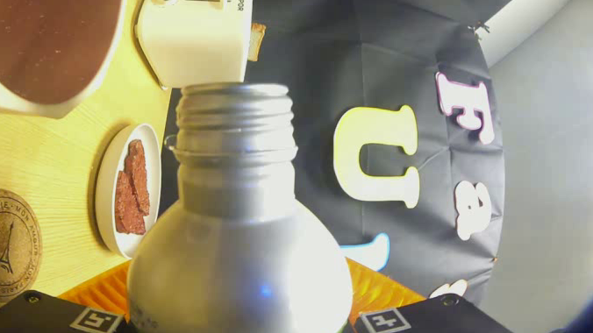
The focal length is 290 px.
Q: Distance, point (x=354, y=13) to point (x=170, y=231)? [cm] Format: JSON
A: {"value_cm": 102.7}
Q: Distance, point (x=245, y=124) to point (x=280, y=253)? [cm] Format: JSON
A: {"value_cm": 3.9}
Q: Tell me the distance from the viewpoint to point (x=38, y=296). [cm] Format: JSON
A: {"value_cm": 5.6}
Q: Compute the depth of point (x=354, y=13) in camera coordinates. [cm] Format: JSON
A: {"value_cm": 85.5}
